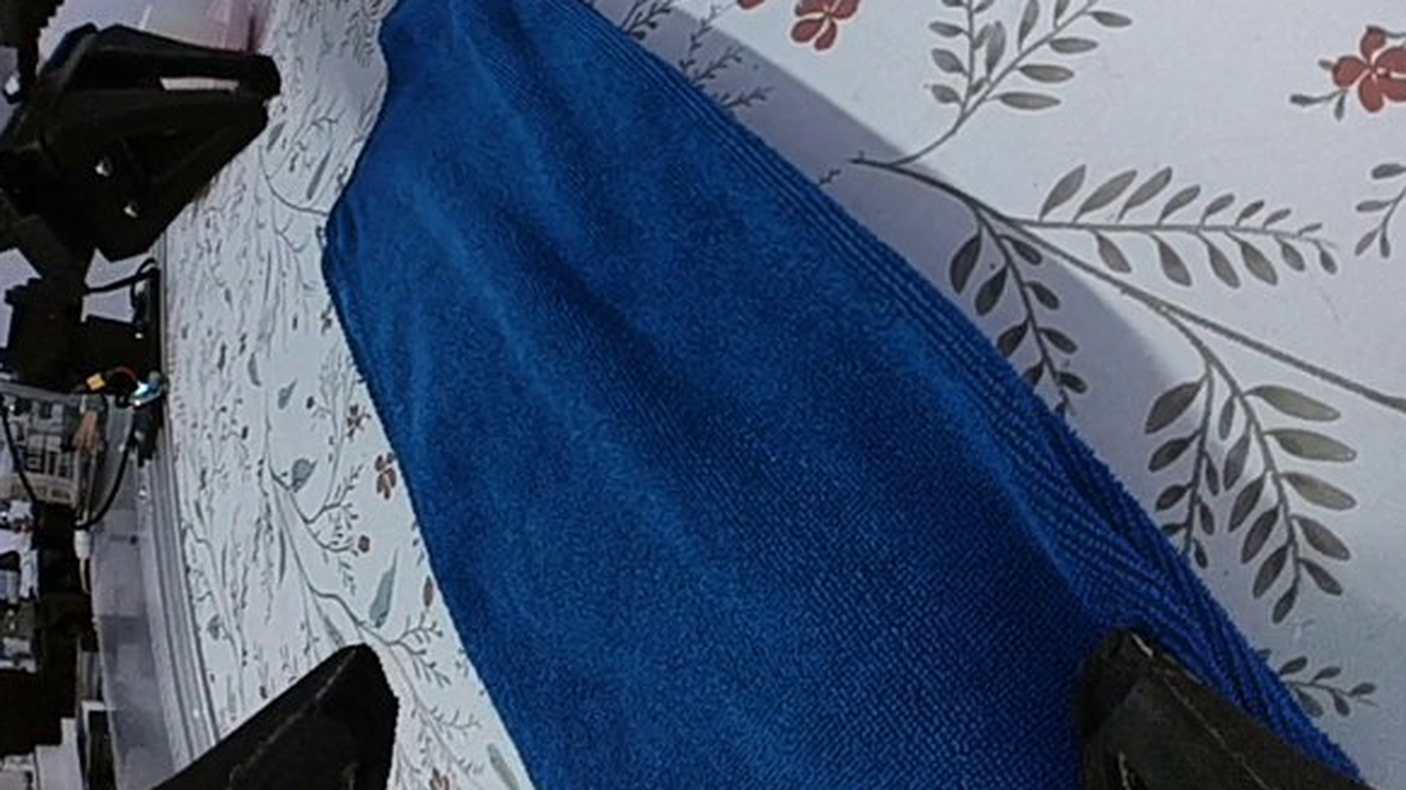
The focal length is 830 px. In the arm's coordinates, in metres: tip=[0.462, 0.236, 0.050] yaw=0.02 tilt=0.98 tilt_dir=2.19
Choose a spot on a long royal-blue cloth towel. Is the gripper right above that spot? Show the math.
Long royal-blue cloth towel: at (783, 571)
Spot straight below the gripper: (889, 654)
Offset right in the picture ≈ -0.021 m
Offset up in the picture ≈ 0.014 m
Picture right, in the arm's axes = (cos(yaw), sin(yaw)) = (cos(0.02), sin(0.02)) = (1.000, 0.020)
Picture up, in the arm's axes = (-sin(yaw), cos(yaw)) = (-0.020, 1.000)
Move = offset right × picture right + offset up × picture up = -0.021 × (1.000, 0.020) + 0.014 × (-0.020, 1.000) = (-0.021, 0.014) m
Goal = tip + move = (0.462, 0.236) + (-0.021, 0.014) = (0.441, 0.250) m
Length of the move = √((-0.021)² + 0.014²) = 0.025 m
Lined up (within 0.02 m)? 0.025 ≥ 0.02, so no
